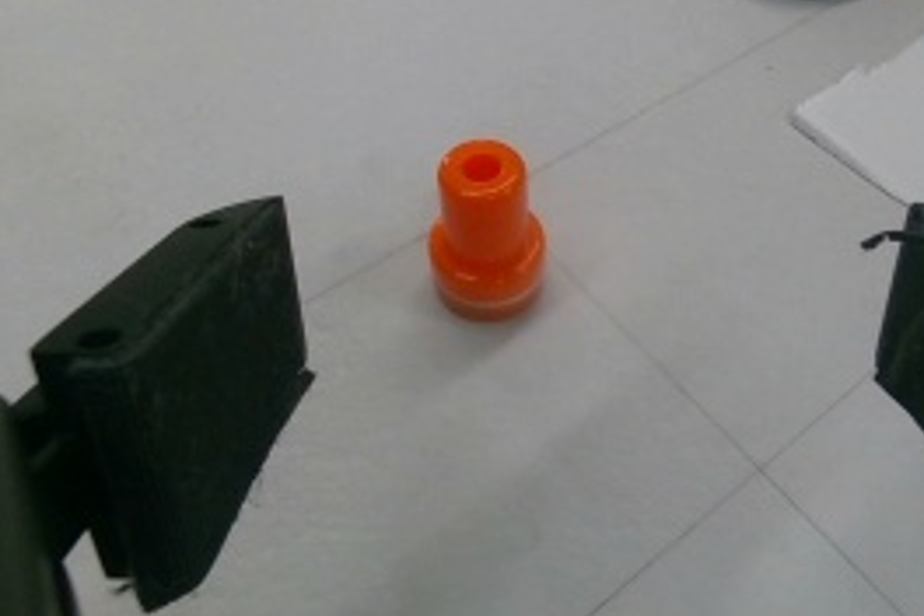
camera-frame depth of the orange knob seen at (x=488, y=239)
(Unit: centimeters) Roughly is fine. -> approx. 15 centimeters
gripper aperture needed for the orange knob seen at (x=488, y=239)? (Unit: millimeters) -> approx. 23 millimeters
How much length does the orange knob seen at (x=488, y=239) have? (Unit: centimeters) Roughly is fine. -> approx. 4 centimeters
